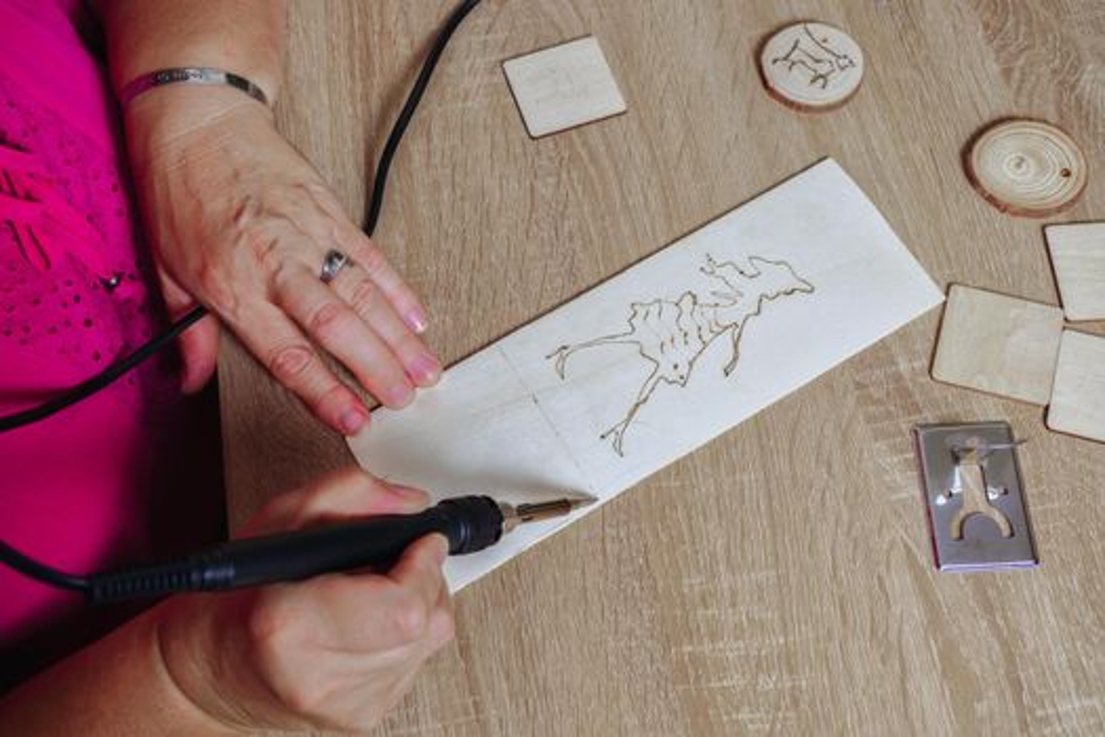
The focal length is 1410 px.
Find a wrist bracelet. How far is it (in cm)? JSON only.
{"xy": [190, 78], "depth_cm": 68.3}
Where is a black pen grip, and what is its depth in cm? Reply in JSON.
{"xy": [312, 552], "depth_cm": 52.3}
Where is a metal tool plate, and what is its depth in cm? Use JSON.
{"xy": [950, 502], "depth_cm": 61.9}
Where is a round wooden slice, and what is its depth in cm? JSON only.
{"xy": [1028, 167], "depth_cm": 68.2}
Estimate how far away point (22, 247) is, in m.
0.628
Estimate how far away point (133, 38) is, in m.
0.692
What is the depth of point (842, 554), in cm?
60.6
